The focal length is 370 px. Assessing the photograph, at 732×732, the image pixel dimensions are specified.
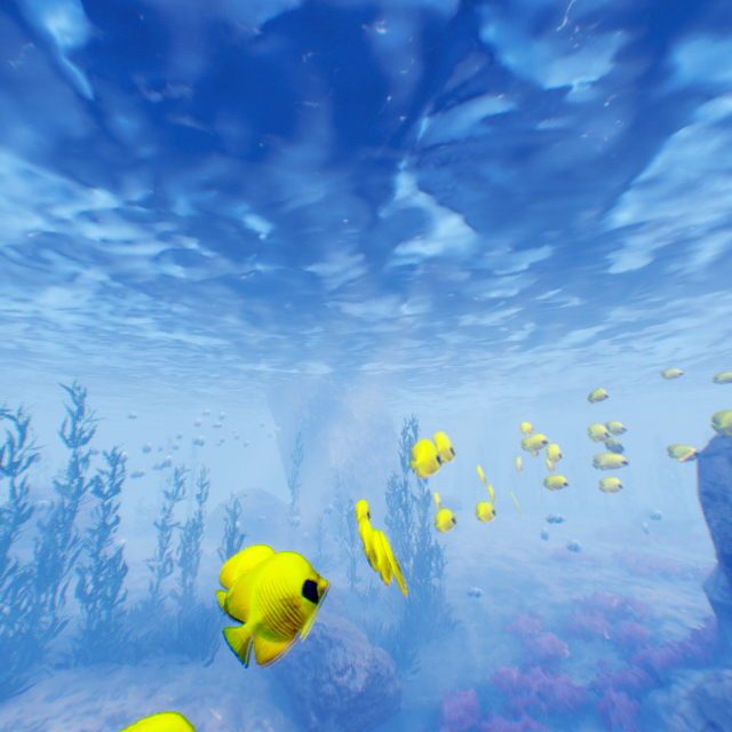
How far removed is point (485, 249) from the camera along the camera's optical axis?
12.8 meters

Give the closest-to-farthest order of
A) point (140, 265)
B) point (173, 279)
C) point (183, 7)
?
1. point (183, 7)
2. point (140, 265)
3. point (173, 279)

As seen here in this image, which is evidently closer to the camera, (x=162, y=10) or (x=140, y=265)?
(x=162, y=10)

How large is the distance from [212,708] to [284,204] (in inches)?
520

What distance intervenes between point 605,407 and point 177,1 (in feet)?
197

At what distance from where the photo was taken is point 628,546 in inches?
960

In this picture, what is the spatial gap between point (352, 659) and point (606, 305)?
17881 mm

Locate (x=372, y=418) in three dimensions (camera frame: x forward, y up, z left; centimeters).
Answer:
(3359, -478, -58)

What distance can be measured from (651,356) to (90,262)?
33.3 meters

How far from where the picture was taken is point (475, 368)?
29094 mm

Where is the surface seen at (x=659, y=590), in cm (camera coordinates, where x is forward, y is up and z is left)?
(1602, -983, -1284)

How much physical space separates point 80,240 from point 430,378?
25544mm

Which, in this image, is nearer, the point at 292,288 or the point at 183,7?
the point at 183,7

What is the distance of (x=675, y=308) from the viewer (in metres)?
18.0

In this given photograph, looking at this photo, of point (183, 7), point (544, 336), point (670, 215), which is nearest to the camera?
point (183, 7)

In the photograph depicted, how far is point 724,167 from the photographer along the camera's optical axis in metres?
9.32

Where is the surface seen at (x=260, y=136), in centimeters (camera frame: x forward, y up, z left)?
(826, 517, 239)

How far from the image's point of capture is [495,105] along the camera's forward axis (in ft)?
25.0

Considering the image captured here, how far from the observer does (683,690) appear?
9.26m

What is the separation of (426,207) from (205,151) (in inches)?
232

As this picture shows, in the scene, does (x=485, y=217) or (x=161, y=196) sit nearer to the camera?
(x=161, y=196)

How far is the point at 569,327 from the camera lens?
66.9 ft

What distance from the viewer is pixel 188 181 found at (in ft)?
31.2
